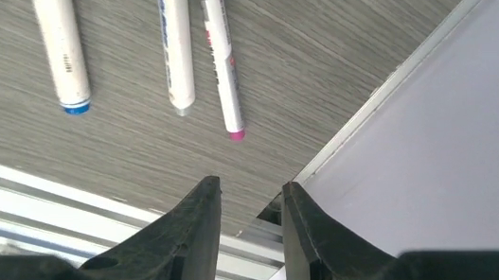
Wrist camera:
Could you tell me how far to the left or right the pen at (57, 8) is from the fingers in cm? Positive means right.
Answer: -8.1
If the hand keeps moving straight where it points, how far until the fingertips are level with the pen at (57, 8) in cm?
Answer: 7.0
